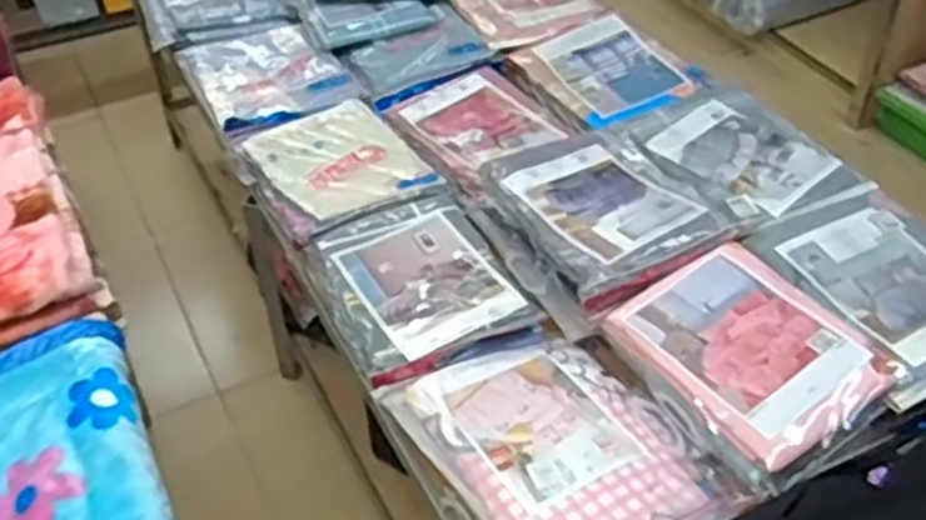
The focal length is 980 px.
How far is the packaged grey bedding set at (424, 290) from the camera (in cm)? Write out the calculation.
Opposite edges: (327, 326), (493, 252)
Real size ≈ 28.2 cm
Size in pixels = √((493 − 327)² + (326 − 252)²) = 182 px
Depth = focal length × real size ÷ size in pixels = 980 × 28.2 ÷ 182 = 151.8 cm
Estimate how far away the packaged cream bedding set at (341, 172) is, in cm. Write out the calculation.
Opposite edges: (239, 146), (445, 183)
Real size ≈ 37.2 cm
Size in pixels = √((445 − 239)² + (183 − 146)²) = 209 px
Depth = focal length × real size ÷ size in pixels = 980 × 37.2 ÷ 209 = 174.4 cm
